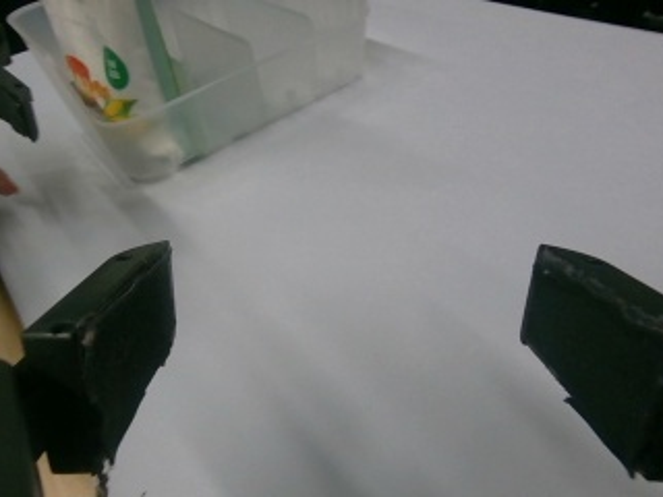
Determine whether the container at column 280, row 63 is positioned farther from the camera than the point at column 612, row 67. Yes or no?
No.
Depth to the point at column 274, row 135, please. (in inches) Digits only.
13.2
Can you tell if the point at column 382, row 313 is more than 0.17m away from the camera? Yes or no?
Yes.
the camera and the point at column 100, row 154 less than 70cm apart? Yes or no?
Yes.
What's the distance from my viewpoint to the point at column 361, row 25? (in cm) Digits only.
34.6
